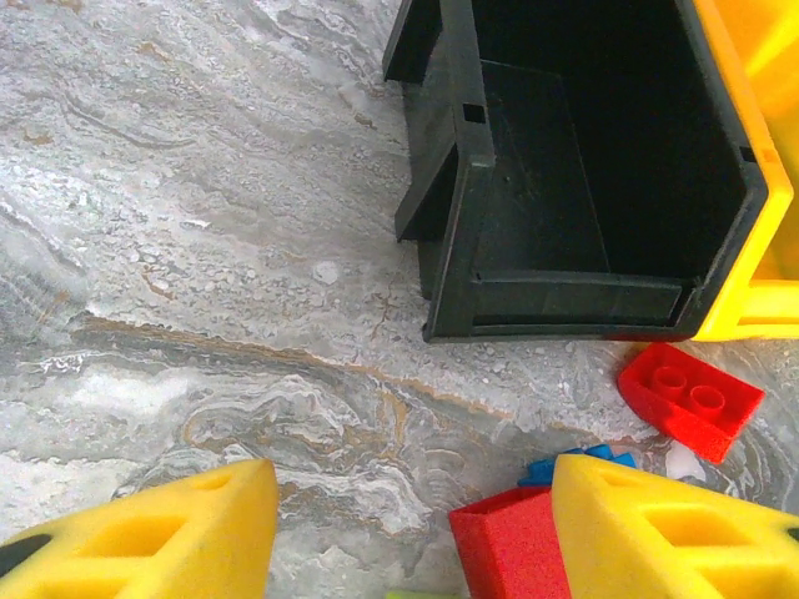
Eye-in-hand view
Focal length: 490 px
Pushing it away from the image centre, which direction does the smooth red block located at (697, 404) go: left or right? right
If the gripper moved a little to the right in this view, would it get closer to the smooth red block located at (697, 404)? yes
